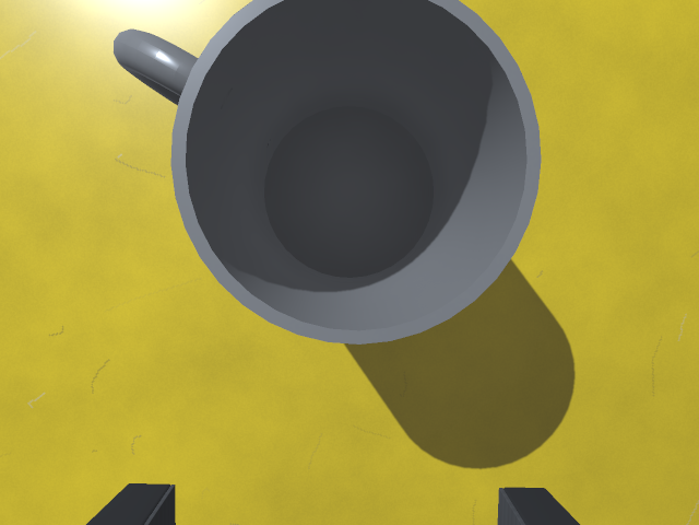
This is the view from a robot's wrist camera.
**Distance of the surface at <268, 240> from the lens?**
Approximately 174 millimetres.

**Tell me if the surface at <40, 81> is farther away than the surface at <499, 220>.**
Yes.

**Find the distance between the surface at <257, 133> and the camera.**
Approximately 157 millimetres.

**Please estimate how far the mug @ <348, 160> lies from the surface at <40, 81>.**
Approximately 132 millimetres.

**What's the range from the camera to the mug @ <348, 160>?**
Approximately 197 millimetres.

